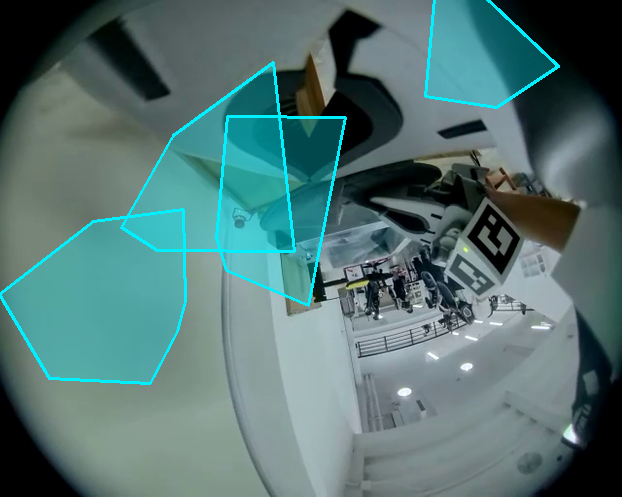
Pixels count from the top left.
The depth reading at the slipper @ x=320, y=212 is 21.7 cm.
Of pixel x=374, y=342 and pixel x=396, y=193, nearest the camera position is pixel x=396, y=193.
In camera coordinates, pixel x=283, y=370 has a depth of 34.1 cm.
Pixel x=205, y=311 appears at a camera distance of 34.4 cm.
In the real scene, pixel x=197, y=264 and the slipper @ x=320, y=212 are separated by 37.3 cm, point to point.
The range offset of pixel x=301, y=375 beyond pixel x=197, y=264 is 8.7 cm.
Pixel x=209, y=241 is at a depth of 41.1 cm.
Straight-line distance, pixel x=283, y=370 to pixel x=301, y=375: 16.2 cm.
